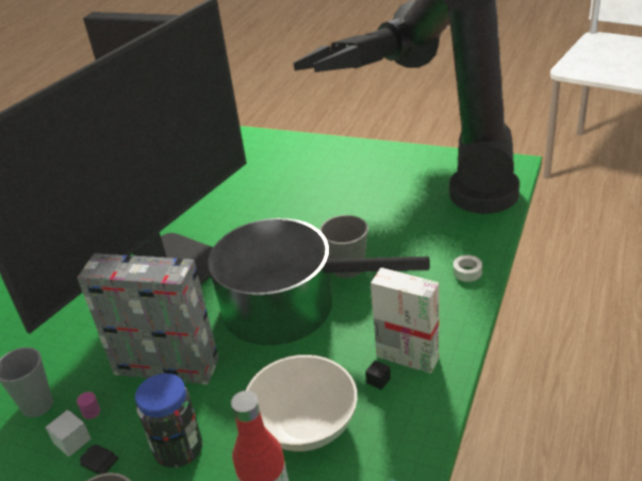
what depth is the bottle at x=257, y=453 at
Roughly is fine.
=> 0.8 metres
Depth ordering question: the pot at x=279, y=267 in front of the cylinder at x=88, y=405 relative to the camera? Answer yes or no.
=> no
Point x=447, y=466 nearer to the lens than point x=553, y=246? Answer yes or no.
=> yes
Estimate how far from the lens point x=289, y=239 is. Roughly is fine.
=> 1.3 metres
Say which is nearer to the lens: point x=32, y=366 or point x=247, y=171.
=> point x=32, y=366
